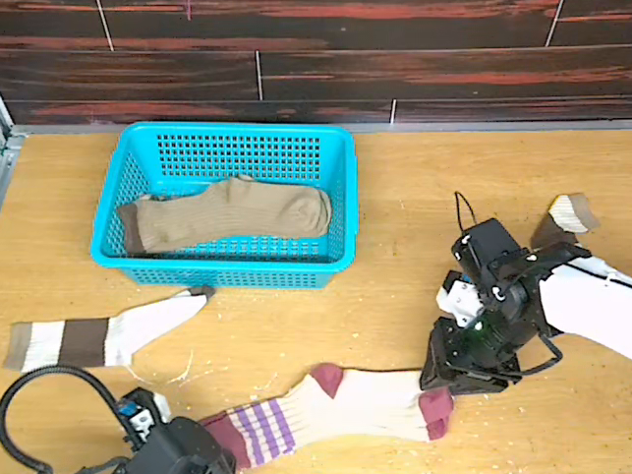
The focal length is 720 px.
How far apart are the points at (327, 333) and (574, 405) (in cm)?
33.2
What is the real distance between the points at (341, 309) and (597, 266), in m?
0.432
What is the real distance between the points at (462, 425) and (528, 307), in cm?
27.6
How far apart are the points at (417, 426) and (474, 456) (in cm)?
7.8
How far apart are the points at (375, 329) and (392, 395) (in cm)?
12.2
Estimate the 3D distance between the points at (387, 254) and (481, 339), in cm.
29.9
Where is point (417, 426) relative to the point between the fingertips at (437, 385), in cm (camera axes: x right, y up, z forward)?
-2.8, -4.5, -1.5
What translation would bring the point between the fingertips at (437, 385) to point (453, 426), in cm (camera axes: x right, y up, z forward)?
2.1, -5.2, 0.5
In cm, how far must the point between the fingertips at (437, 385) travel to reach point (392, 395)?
5.8
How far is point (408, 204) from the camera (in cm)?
112.8
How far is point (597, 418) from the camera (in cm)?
91.7
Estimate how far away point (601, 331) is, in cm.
61.0
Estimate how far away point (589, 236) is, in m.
1.077
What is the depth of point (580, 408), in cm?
92.6
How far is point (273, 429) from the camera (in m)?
0.888
